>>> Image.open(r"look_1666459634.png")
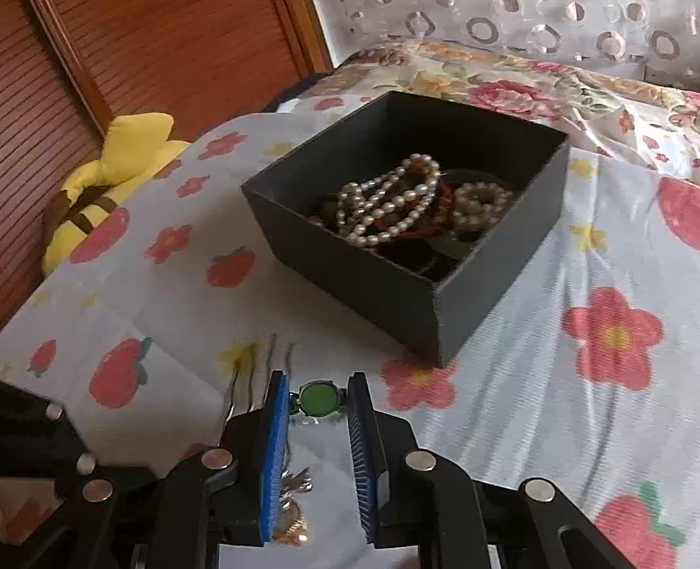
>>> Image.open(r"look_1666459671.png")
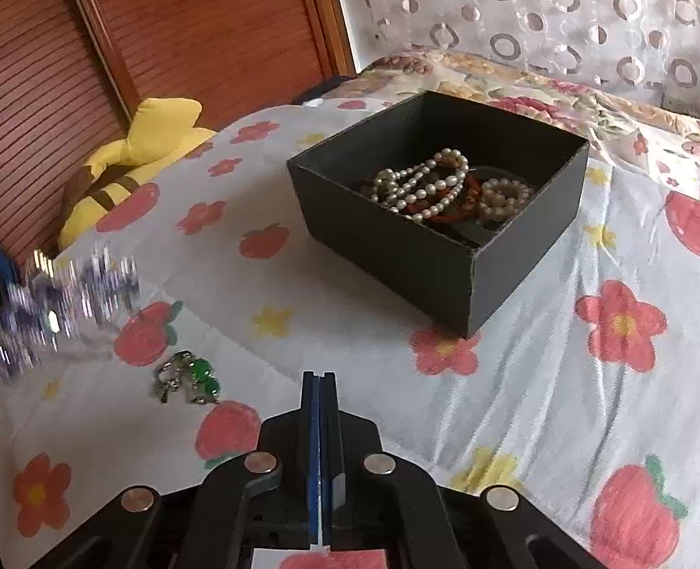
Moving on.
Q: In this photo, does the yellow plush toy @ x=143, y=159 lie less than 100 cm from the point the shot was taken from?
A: Yes
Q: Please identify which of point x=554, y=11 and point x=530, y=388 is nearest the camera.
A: point x=530, y=388
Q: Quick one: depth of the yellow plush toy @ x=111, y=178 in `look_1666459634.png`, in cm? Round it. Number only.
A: 58
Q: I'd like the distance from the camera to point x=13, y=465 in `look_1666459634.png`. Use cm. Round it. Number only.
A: 9
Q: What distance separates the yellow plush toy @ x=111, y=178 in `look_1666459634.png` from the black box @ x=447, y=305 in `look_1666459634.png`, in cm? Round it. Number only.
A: 66
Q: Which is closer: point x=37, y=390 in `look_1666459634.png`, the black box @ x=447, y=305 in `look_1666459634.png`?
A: black box @ x=447, y=305 in `look_1666459634.png`
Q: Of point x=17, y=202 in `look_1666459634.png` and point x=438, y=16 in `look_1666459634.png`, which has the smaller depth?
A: point x=17, y=202 in `look_1666459634.png`
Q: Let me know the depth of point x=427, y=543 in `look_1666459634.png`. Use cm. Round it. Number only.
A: 6
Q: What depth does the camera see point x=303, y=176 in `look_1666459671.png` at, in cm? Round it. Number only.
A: 20
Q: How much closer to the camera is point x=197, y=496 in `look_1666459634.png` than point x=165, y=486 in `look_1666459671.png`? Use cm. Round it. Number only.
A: 9
